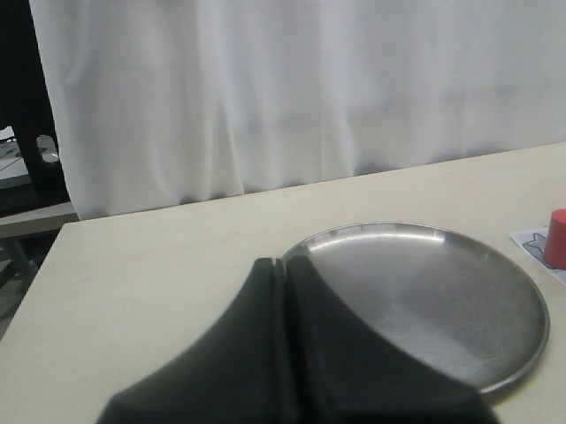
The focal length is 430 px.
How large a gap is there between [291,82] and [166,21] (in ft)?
0.619

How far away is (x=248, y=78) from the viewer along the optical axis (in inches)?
24.73

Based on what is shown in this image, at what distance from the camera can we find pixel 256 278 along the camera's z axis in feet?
0.330

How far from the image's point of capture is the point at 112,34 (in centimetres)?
56.8

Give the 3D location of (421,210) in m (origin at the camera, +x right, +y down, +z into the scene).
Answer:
(0.192, 0.025, 0.598)

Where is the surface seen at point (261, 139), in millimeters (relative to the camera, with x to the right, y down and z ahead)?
(-31, -83, 673)

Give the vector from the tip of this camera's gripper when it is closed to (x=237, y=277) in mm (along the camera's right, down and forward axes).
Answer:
(-51, 64, 369)

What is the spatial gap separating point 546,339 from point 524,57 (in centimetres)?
49.9

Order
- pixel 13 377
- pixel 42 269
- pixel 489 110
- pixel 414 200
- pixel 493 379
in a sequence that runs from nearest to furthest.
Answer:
pixel 493 379, pixel 13 377, pixel 42 269, pixel 414 200, pixel 489 110

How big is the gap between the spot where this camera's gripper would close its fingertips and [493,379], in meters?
0.285

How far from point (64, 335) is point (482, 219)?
19.78 inches

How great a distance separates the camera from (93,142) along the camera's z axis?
2.049 feet

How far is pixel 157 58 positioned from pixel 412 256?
413 millimetres

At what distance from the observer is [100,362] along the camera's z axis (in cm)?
39.3

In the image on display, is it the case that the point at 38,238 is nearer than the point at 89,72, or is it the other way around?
the point at 89,72

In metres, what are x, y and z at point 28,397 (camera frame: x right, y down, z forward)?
(-0.209, 0.170, 0.363)

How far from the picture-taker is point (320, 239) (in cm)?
52.1

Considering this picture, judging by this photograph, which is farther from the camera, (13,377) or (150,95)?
(150,95)

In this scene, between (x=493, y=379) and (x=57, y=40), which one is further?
(x=57, y=40)

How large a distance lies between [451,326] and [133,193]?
0.485 metres

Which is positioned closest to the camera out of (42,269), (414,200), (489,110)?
(42,269)

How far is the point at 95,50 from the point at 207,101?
0.155 meters

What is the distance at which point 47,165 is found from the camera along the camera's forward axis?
0.752 metres

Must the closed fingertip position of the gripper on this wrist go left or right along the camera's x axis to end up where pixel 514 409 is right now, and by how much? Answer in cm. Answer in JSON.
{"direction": "right", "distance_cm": 16.6}

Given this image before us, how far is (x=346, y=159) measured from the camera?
0.711 metres

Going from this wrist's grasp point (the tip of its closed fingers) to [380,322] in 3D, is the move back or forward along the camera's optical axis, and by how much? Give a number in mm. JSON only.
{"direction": "forward", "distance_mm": 274}

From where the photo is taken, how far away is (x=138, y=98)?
606mm
